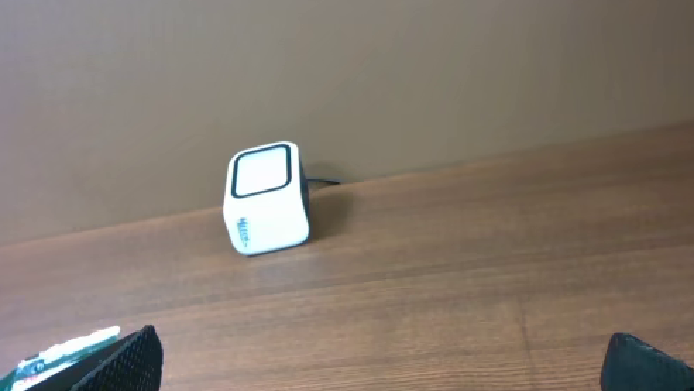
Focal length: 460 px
Prompt: Tell me the distance from the viewpoint to the surface at column 141, row 357. Give it in centimeters. Format: JSON
Response: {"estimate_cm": 9.1}

Prompt: Report the point-to-point distance between the surface at column 83, row 218 and the surface at column 652, row 98. Give it in centimeters. Format: JSON
Response: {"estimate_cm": 82.2}

Prompt: Looking from the camera, how much further away is the surface at column 83, row 218 than the surface at column 316, row 131, in centimeters? Format: JSON
Response: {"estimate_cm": 10.3}

